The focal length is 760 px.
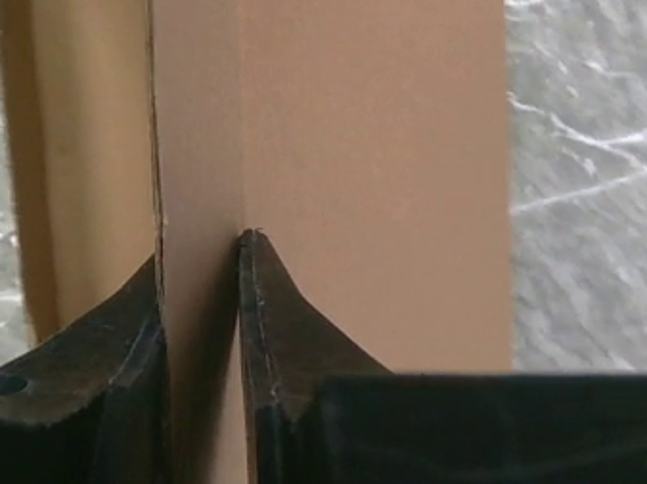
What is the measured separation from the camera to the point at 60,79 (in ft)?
1.03

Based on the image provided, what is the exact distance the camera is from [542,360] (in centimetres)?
40.1

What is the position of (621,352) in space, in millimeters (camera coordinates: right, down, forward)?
(152, 56, 412)

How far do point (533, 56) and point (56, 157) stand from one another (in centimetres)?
23.0

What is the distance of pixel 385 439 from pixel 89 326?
0.225 ft

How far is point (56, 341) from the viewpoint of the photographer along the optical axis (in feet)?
0.29

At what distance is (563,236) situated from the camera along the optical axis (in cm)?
39.1

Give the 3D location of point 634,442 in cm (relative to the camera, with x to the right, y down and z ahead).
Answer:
(1.3, 0.8, 3.5)

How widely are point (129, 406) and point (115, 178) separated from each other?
26.9 cm

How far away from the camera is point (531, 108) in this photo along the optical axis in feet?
1.23

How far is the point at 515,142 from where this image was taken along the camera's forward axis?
37.6 centimetres

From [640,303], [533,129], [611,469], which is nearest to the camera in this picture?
[611,469]

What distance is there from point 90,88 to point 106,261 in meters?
0.08

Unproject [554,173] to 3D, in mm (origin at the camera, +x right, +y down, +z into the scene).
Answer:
(113, -35, 383)

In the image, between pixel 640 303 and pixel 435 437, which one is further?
pixel 640 303

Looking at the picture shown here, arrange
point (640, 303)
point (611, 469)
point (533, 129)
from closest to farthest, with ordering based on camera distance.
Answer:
point (611, 469) → point (533, 129) → point (640, 303)

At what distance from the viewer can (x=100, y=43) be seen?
31.6 centimetres

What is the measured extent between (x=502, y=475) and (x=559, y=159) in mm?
369

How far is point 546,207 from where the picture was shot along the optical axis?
1.265 ft

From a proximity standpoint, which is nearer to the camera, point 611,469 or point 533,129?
point 611,469

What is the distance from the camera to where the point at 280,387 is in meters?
0.08

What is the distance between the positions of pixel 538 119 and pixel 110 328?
31.9 centimetres

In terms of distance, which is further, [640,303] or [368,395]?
[640,303]
